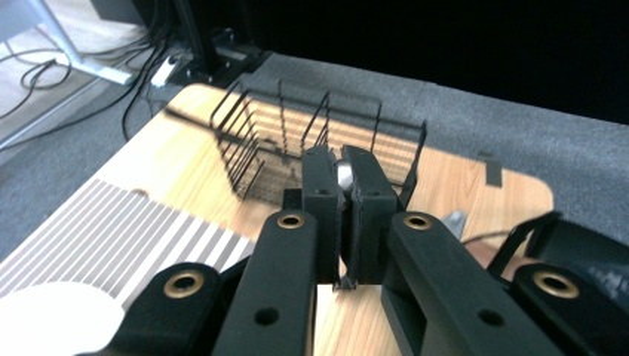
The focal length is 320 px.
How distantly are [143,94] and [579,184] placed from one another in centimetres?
191.3

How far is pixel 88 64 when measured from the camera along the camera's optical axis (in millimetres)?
1635

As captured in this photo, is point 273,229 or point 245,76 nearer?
point 273,229

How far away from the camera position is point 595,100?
1.039 m

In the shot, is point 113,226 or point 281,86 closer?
point 113,226

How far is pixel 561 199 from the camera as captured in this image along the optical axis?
3.950 ft

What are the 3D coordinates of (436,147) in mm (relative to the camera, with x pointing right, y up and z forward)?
(519, 130, 1366)

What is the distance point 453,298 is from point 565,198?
4.851 ft

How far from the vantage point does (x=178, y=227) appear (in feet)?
1.326

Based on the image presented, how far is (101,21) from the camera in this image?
6.401 feet

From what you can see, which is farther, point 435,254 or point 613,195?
point 613,195

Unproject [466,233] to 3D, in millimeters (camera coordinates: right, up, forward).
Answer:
(185, -67, 391)

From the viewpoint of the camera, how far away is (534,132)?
1404mm

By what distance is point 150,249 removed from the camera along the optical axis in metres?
0.386

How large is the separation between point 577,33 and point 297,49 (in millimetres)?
917

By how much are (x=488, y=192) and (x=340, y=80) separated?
1330 mm

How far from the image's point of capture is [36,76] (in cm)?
163.5
